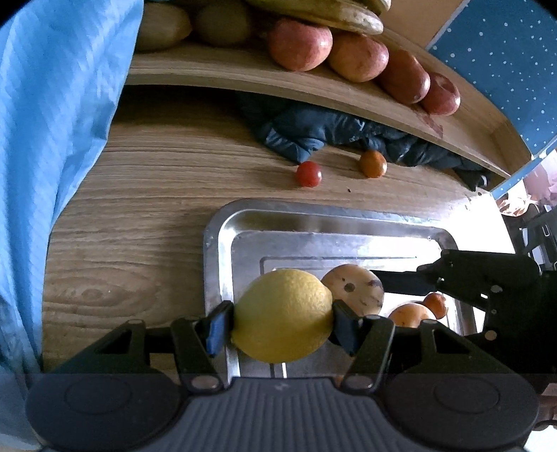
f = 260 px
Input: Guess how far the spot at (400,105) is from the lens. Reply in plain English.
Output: It's roughly 27.2 cm from the lens.
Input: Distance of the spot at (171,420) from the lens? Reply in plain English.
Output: Somewhere near 4.0 cm.
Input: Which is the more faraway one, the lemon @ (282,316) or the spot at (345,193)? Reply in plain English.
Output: The spot at (345,193) is further.
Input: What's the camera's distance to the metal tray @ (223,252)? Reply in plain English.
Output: That's 18.3 cm.
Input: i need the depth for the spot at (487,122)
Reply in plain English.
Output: Maybe 37.2 cm.
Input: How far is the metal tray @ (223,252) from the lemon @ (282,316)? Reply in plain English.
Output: Somewhere around 7.5 cm.
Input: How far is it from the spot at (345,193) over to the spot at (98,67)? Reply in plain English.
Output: 25.0 cm or so.
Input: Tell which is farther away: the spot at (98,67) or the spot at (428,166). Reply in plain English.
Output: I'd go with the spot at (428,166).
